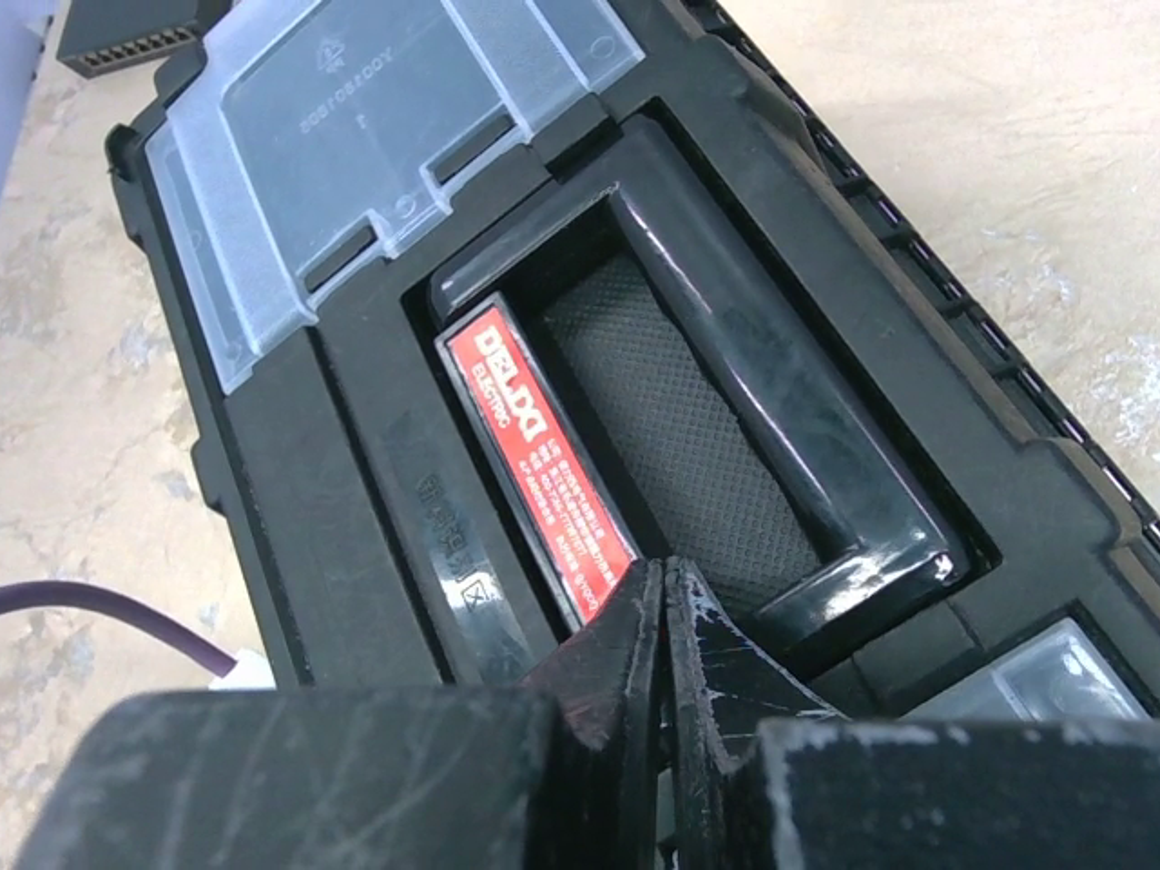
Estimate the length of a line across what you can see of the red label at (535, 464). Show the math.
True size: about 1.4 cm
Edges: (514, 476), (571, 447)
Size in pixels = sqrt((571 - 514)^2 + (476 - 447)^2) = 64 px
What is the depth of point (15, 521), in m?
0.549
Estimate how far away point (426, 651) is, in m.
0.163
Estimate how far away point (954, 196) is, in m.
0.363
